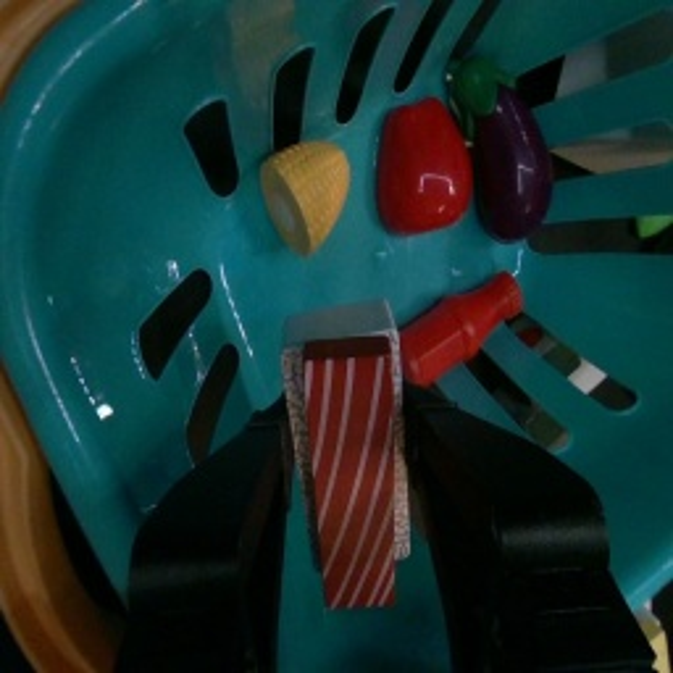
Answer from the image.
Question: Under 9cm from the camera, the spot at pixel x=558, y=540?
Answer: Yes.

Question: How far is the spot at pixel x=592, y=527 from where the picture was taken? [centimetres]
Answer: I'd estimate 7.2cm.

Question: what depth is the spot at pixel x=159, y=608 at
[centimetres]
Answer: The spot at pixel x=159, y=608 sits about 6.9cm away.

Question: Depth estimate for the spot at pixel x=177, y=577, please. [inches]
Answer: Its depth is about 2.7in.

